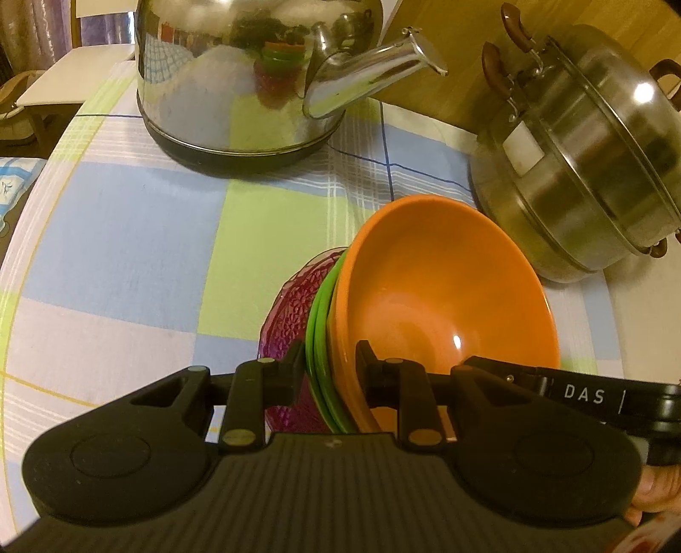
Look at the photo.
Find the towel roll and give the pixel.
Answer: No towel roll in view.
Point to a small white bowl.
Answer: Not in this picture.
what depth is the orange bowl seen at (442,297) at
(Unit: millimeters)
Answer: 209
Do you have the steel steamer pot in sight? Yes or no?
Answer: Yes.
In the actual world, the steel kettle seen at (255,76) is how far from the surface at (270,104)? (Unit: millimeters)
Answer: 29
